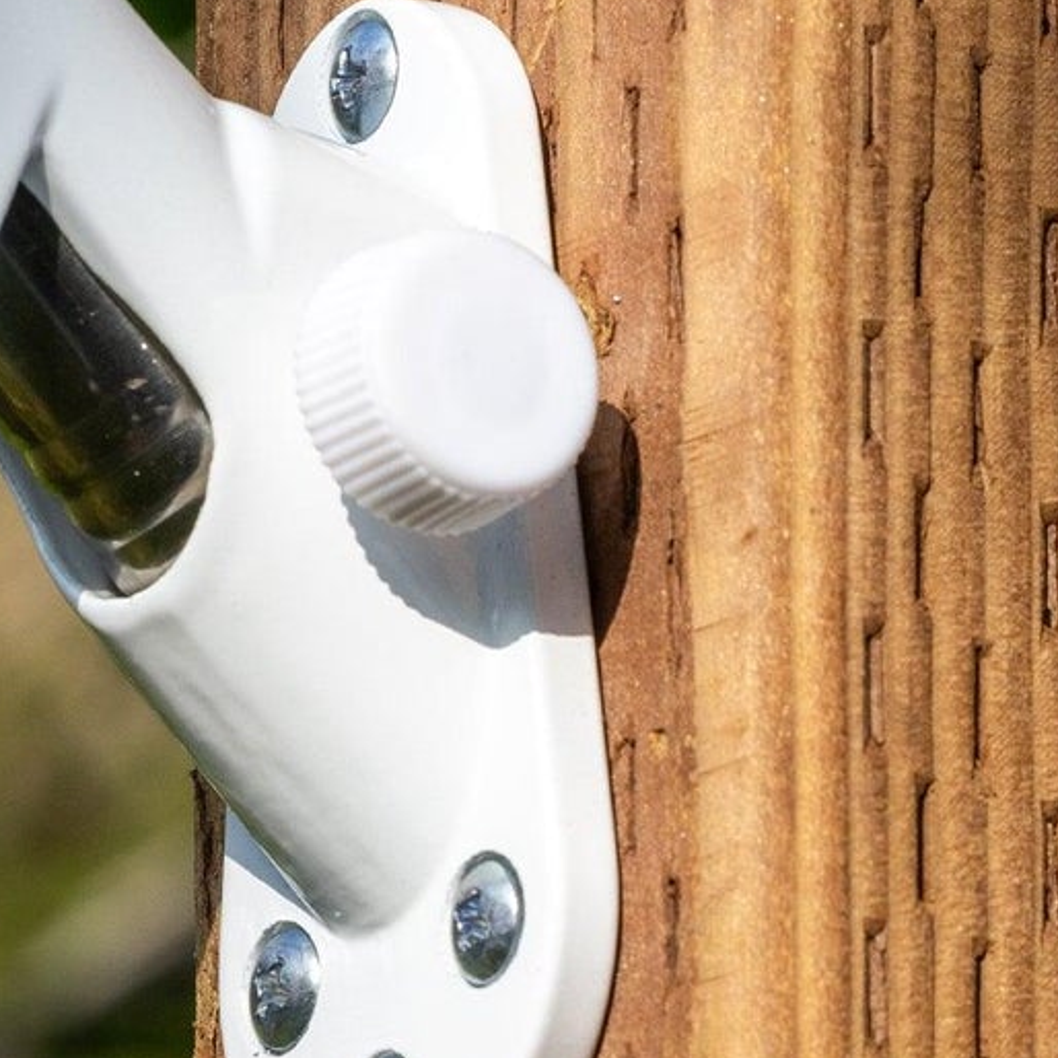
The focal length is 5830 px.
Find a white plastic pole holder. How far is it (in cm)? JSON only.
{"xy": [200, 219], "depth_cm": 46.8}
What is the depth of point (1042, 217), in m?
0.46
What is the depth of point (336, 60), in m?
0.50
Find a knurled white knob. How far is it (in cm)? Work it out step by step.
Position in the image: (443, 377)
Edge pixels: (307, 315), (583, 439)
Span in the image = √((583 - 307)² + (439 - 315)²) = 303 px
True span ≈ 2.4 cm
Distance = focal length × true span / span in the image = 5830 × 2.4 / 303 = 46.2 cm
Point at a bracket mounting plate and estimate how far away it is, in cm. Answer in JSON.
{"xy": [523, 764], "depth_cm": 46.3}
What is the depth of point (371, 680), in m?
0.47
